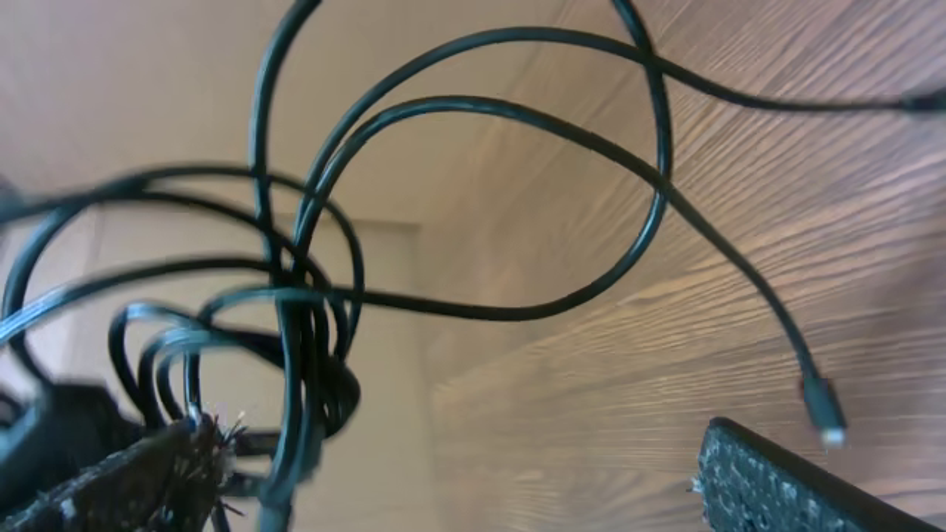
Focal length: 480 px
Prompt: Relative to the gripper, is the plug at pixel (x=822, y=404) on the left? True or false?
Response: false

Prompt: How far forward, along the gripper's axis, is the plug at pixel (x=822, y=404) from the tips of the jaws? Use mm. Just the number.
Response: 171

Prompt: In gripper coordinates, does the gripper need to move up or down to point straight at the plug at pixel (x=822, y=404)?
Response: down

